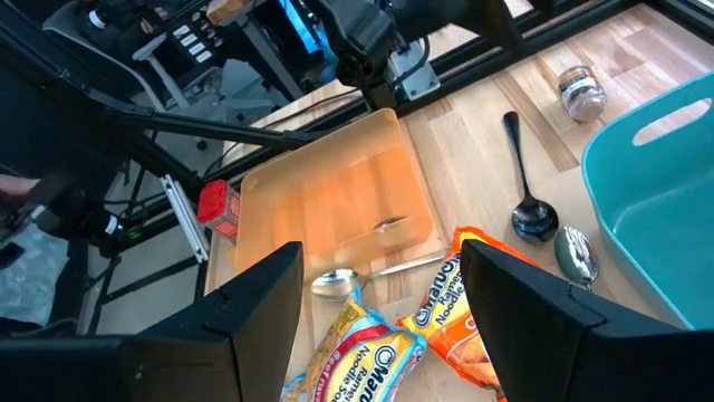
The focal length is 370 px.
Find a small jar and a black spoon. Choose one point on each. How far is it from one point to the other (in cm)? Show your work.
Small jar: at (580, 91), depth ≈ 40.6 cm
Black spoon: at (522, 178), depth ≈ 41.9 cm
Gap across the image ≈ 11.5 cm
Depth gap = 41.9 − 40.6 = 1.3 cm
Straight-line distance = √(gap across the image² + depth gap²) = √(11.5² + 1.3²) = 11.6 cm
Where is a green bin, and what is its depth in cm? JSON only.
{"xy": [658, 191], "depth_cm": 33.8}
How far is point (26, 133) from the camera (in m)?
2.412
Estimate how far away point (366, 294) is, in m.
0.432
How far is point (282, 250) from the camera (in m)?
0.100
